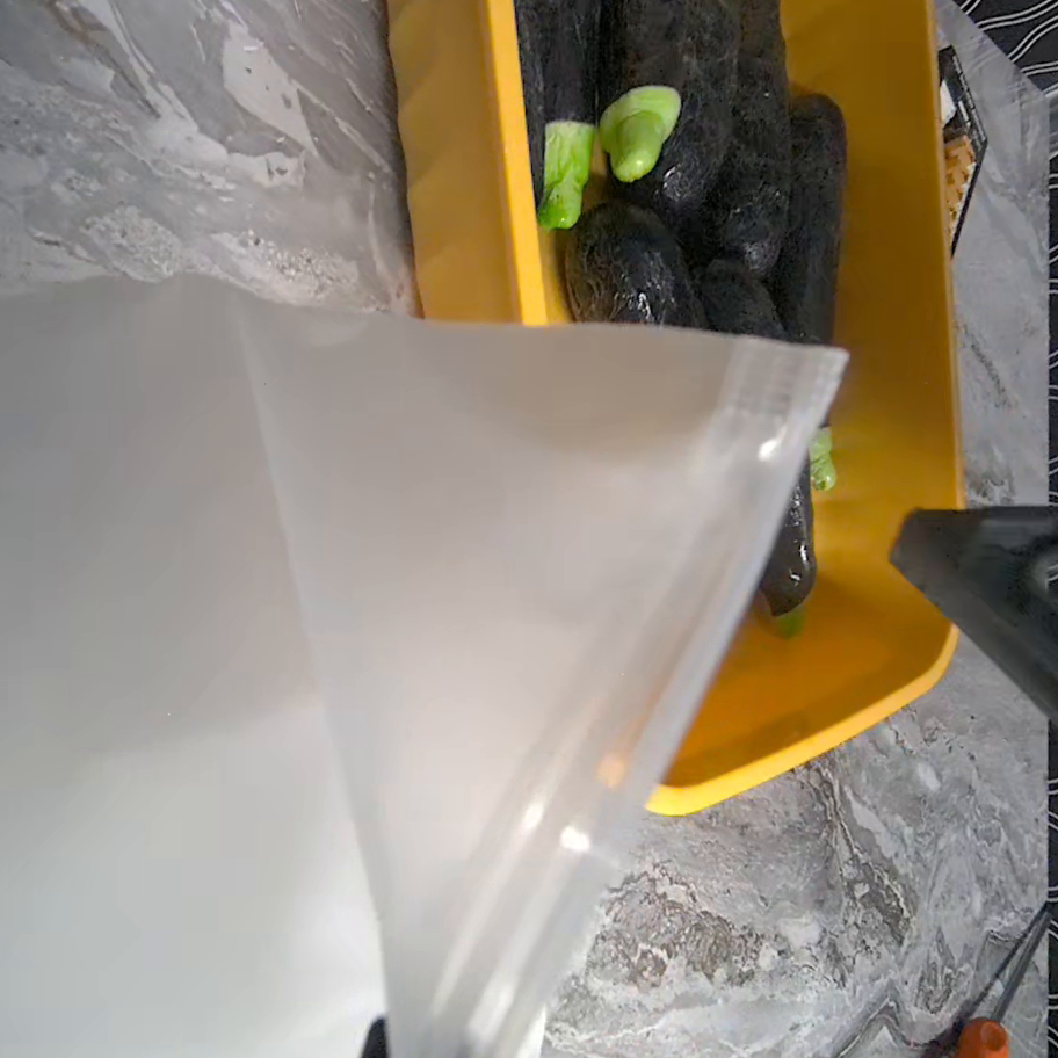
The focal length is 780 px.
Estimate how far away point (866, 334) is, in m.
0.35
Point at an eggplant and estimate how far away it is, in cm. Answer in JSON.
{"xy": [631, 283], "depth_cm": 26.4}
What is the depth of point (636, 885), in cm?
32.4
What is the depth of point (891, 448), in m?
0.35
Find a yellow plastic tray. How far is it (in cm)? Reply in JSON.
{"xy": [469, 279], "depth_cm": 21.4}
